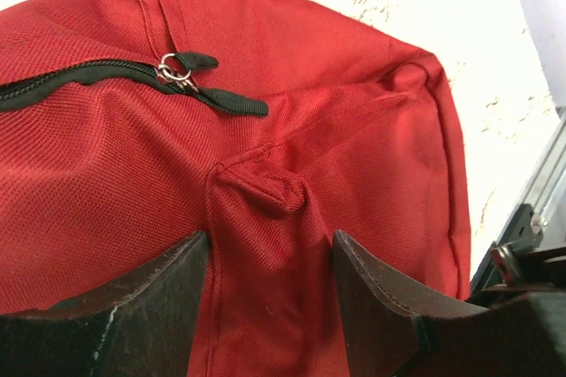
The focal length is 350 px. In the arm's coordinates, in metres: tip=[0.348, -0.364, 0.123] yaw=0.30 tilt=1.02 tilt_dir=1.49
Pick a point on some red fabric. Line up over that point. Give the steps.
Red fabric: at (263, 206)
Where the gripper would land: (269, 238)
Offset right in the picture ~ -0.004 m
Offset up in the picture ~ 0.014 m
Picture right, in the arm's axes = (cos(yaw), sin(yaw)) = (cos(0.30), sin(0.30)) = (0.955, 0.296)
Picture up, in the arm's axes = (-sin(yaw), cos(yaw)) = (-0.296, 0.955)
Move = offset right * picture right + offset up * picture up = -0.004 * (0.955, 0.296) + 0.014 * (-0.296, 0.955) = (-0.008, 0.012) m
Goal = tip + move = (0.348, -0.364) + (-0.008, 0.012) = (0.340, -0.352) m
Length of the move = sqrt((-0.008)**2 + 0.012**2) = 0.014 m
Lined up before the move (within 0.02 m)? 0.014 < 0.02, so yes
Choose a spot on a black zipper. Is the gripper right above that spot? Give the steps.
Black zipper: at (56, 79)
Where the gripper would land: (269, 238)
Offset right in the picture ~ -0.079 m
Offset up in the picture ~ 0.059 m
Picture right, in the arm's axes = (cos(yaw), sin(yaw)) = (cos(0.30), sin(0.30)) = (0.955, 0.296)
Picture up, in the arm's axes = (-sin(yaw), cos(yaw)) = (-0.296, 0.955)
Move = offset right * picture right + offset up * picture up = -0.079 * (0.955, 0.296) + 0.059 * (-0.296, 0.955) = (-0.093, 0.033) m
Goal = tip + move = (0.348, -0.364) + (-0.093, 0.033) = (0.255, -0.331) m
Length of the move = sqrt((-0.093)**2 + 0.033**2) = 0.099 m
Lined up (within 0.02 m)? 0.099 >= 0.02, so no
